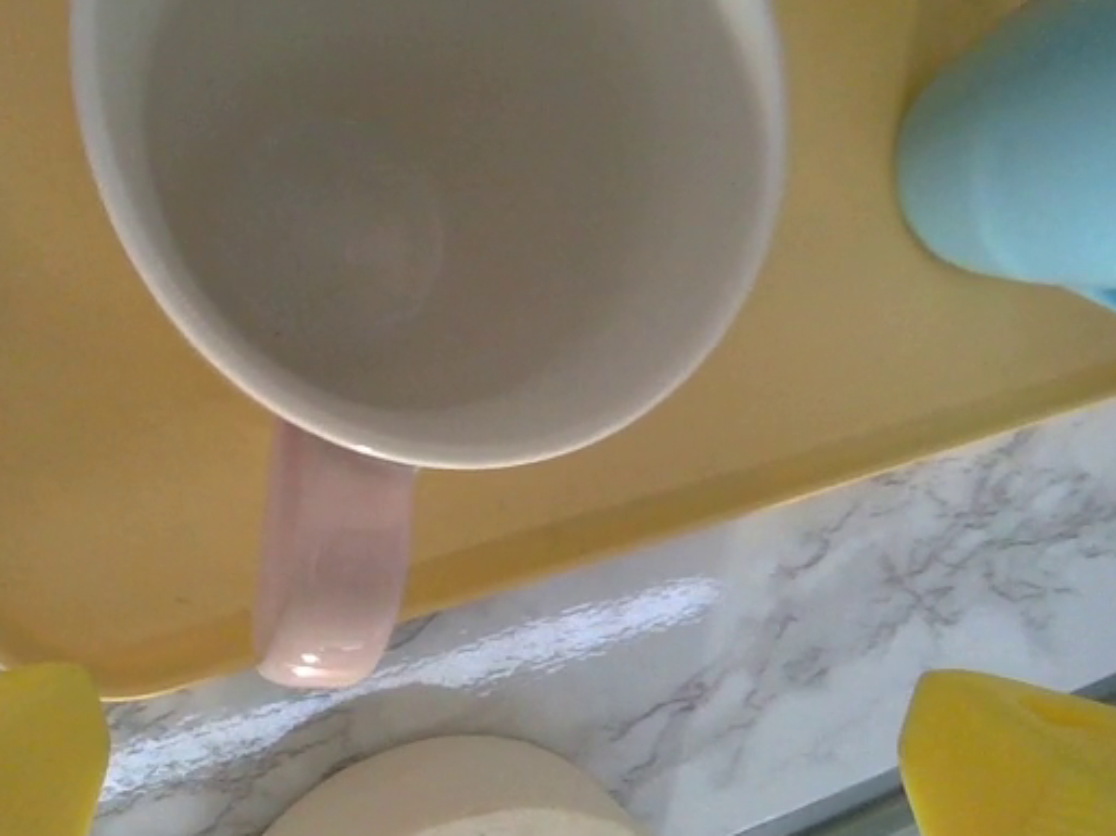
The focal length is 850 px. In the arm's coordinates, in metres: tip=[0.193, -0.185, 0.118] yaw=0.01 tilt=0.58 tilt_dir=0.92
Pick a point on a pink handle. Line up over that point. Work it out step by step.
Pink handle: pixel (335, 561)
Where the gripper would land: (334, 548)
Error right in the image ≈ -0.016 m
Error up in the image ≈ 0.015 m
Image right, in the arm's axes = (cos(yaw), sin(yaw)) = (cos(0.01), sin(0.01)) = (1.000, 0.010)
Image up, in the arm's axes = (-sin(yaw), cos(yaw)) = (-0.010, 1.000)
Move = error right · image right + error up · image up = -0.016 · (1.000, 0.010) + 0.015 · (-0.010, 1.000) = (-0.016, 0.015) m
Goal = tip + move = (0.193, -0.185) + (-0.016, 0.015) = (0.177, -0.170) m
Distance to move = √((-0.016)² + 0.015²) = 0.022 m
Already lined up (within 0.02 m)? 0.022 ≥ 0.02, so no
